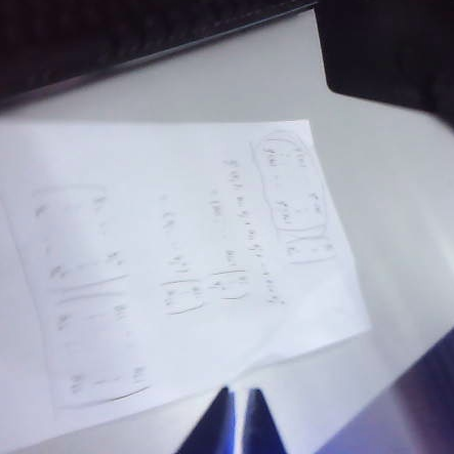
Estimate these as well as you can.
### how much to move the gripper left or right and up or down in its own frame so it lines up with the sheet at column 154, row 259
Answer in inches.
It's 3.6 inches to the left and 4.7 inches down.

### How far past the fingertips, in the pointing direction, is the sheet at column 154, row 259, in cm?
Around 21.6 centimetres forward.

